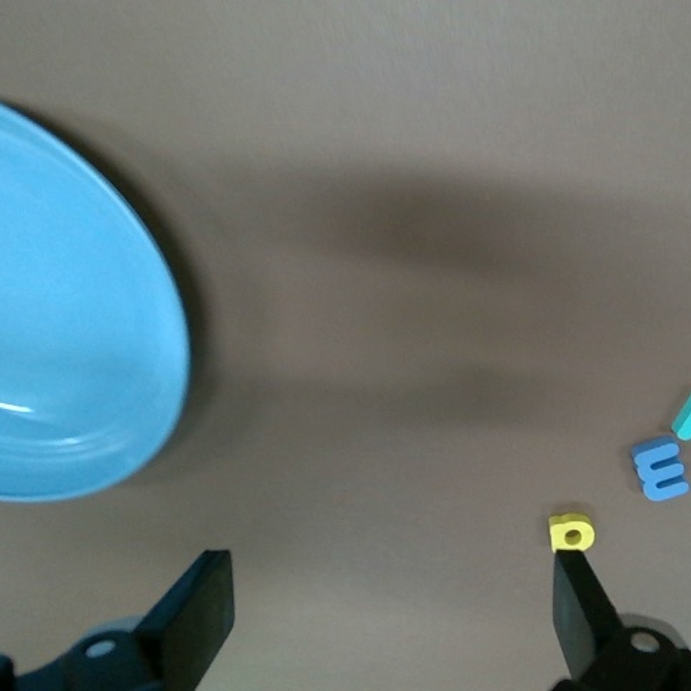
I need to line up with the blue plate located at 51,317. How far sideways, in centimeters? 17 to the left
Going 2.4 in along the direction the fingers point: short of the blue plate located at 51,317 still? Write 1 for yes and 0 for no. 1
